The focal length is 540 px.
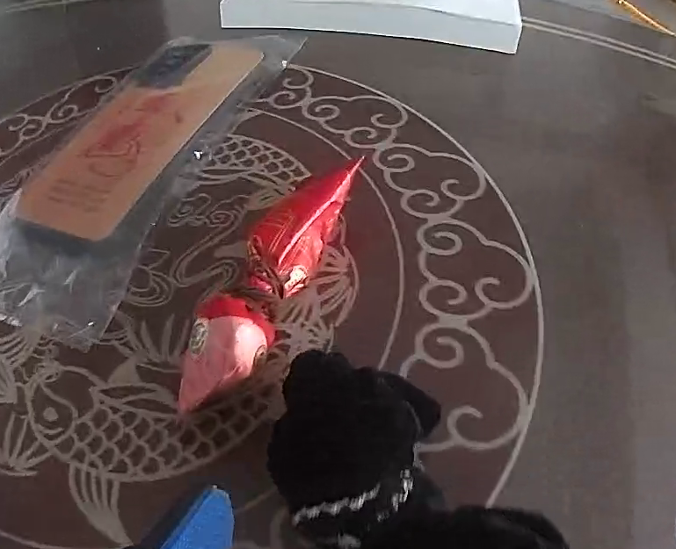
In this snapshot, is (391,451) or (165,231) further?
(165,231)

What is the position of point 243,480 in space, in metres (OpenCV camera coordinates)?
(-0.033, 0.065, 0.166)

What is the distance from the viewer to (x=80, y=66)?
0.335 m

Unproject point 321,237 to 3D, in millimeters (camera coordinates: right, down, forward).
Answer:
(-6, -14, 201)

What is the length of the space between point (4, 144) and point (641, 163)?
0.378 m

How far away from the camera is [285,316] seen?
0.205 metres

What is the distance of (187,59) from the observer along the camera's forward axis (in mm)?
304

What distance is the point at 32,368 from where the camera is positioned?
192 millimetres

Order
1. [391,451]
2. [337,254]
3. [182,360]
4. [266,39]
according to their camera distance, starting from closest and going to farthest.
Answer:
1. [391,451]
2. [182,360]
3. [337,254]
4. [266,39]

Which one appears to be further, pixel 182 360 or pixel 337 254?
pixel 337 254

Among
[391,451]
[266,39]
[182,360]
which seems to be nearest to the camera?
[391,451]

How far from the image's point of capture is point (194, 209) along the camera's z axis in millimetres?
241

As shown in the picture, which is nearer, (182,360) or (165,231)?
(182,360)

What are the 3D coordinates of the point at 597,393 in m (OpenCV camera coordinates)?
(0.095, 0.044, 0.180)

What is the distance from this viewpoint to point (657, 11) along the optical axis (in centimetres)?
162.1

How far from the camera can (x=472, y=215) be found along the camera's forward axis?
0.236m

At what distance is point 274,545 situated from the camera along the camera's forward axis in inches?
6.01

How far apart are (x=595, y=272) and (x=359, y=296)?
103 millimetres

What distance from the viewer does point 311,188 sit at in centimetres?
21.2

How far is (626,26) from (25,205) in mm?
458

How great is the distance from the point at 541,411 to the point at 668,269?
105mm

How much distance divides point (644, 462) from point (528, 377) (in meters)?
0.054

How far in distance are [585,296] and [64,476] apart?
21.5cm
